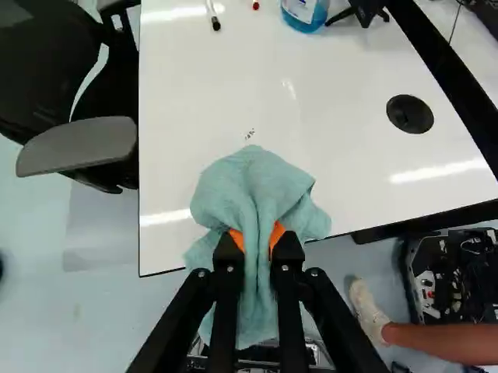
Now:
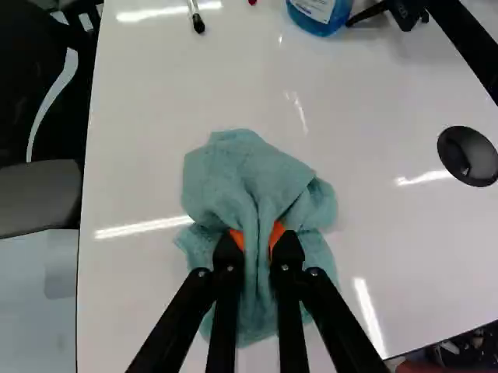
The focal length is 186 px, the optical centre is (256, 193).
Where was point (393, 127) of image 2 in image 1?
[355, 95]
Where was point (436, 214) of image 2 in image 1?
[381, 150]
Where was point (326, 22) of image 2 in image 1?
[309, 22]
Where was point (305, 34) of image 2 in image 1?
[294, 32]
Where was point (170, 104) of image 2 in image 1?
[197, 80]
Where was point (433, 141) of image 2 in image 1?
[383, 104]
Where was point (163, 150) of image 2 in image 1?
[193, 109]
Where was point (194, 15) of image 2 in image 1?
[212, 17]
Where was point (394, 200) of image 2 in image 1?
[352, 141]
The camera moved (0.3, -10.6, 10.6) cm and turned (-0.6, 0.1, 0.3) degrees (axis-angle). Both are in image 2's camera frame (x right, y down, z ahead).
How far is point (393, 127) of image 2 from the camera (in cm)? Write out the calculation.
Match in image 1: (355, 95)
Lens distortion: small
Without the rotation = (355, 95) rotated by (0.6, -0.1, -0.3) degrees = (355, 92)
Disparity in x = 355 - 393 = -38 px
Pixels from centre = 355 - 256 = 99 px
Depth = (focal length · move right - pixels from centre · move ahead) / disparity = (186 · 0.3 - 99 · 10.6) / (-38) = (55.8 - 1049.4) / (-38) = -993.6 / (-38) = 26.1 cm
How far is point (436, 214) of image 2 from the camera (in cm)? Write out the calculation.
Match in image 1: (381, 150)
Lens distortion: small
Without the rotation = (381, 150) rotated by (0.6, -0.1, -0.3) degrees = (381, 147)
Disparity in y = 147 - 214 = -67 px
Pixels from centre = 147 - 193 = -46 px
Depth = (focal length · move down - pixels from centre · move ahead) / disparity = (186 · (-10.6) - (-46) · 10.6) / (-67) = (-1971.6 - (-487.6)) / (-67) = -1484 / (-67) = 22.1 cm
